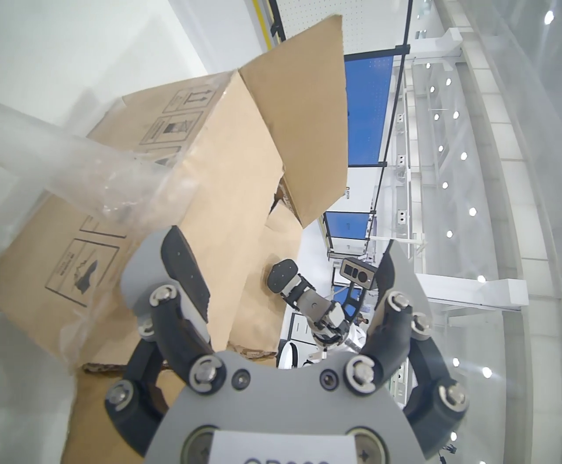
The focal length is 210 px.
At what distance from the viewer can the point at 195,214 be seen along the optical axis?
0.15m

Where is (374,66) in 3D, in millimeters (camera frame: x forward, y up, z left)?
(1836, 1506, -790)

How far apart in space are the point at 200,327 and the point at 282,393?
0.05 m

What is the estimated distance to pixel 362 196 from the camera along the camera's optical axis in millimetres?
3655

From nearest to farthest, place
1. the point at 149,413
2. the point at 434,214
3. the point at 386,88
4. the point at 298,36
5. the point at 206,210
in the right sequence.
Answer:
1. the point at 149,413
2. the point at 206,210
3. the point at 298,36
4. the point at 386,88
5. the point at 434,214

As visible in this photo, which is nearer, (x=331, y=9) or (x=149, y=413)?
(x=149, y=413)

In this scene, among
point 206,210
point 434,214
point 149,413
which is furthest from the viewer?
point 434,214

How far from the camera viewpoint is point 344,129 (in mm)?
291

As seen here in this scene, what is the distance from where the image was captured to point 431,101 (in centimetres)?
614.4

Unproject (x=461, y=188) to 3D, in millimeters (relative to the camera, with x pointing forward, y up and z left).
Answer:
(5445, 1169, -4685)

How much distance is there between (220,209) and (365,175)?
3.37 meters

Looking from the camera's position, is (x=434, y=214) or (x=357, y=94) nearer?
(x=357, y=94)

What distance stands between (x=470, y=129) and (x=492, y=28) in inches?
106.14

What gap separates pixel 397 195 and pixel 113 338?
23.363ft

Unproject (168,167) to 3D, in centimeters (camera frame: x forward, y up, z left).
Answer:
(13.0, 4.1, 7.5)

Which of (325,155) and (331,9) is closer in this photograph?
(325,155)

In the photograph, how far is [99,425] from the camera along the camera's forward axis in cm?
9.1

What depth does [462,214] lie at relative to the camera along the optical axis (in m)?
5.38

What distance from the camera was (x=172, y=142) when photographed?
0.481ft

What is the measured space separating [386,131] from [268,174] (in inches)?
108.08

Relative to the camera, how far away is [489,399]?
3.83 m

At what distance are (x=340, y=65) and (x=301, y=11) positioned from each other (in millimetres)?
2099

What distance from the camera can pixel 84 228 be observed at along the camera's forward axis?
0.407ft
